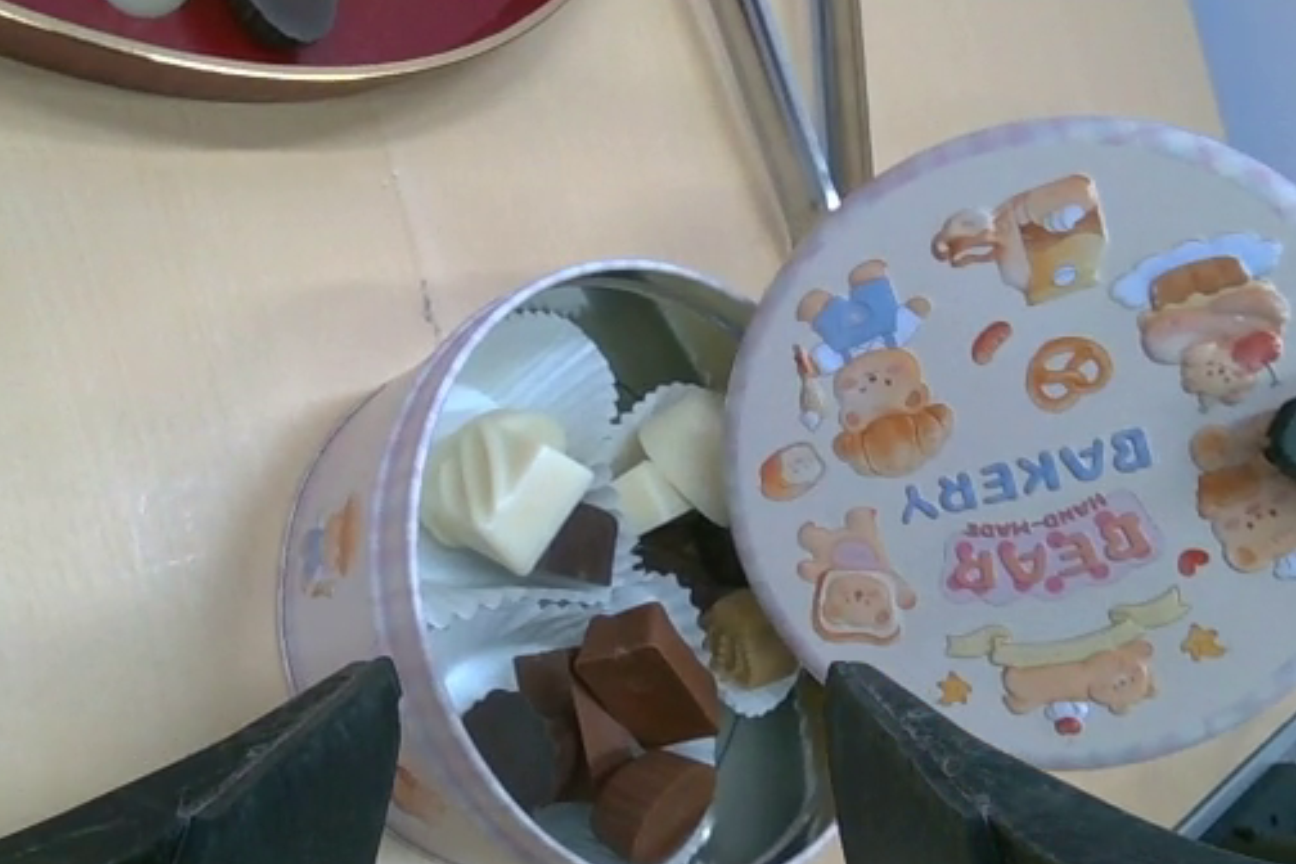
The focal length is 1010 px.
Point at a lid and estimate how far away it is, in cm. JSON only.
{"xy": [1017, 371], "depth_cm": 19.7}
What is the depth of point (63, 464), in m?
0.196
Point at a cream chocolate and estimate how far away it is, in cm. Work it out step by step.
Position in the image: (502, 492)
Opposite edges: (458, 547), (544, 419)
Apparent size = √((544 − 458)² + (547 − 419)²) = 154 px
True size ≈ 3.2 cm
Distance from the camera = focal length × true size ÷ apparent size = 1010 × 3.2 ÷ 154 = 21.0 cm
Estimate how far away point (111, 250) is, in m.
0.207
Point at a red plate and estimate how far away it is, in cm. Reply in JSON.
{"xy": [423, 3], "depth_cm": 26.0}
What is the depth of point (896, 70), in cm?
39.9
